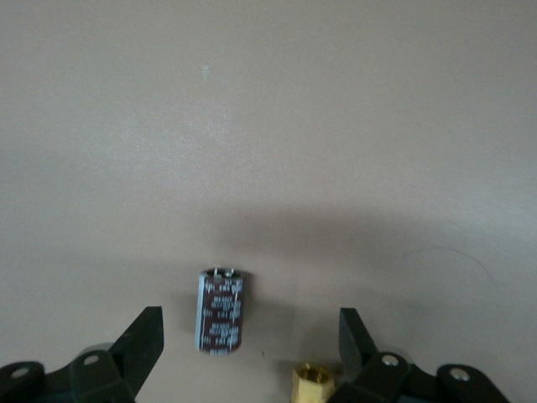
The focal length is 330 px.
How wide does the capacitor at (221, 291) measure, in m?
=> Close to 0.027 m.
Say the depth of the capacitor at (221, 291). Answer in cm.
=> Maybe 19.5 cm.
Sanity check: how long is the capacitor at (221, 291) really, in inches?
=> I'd guess 2.1 in.
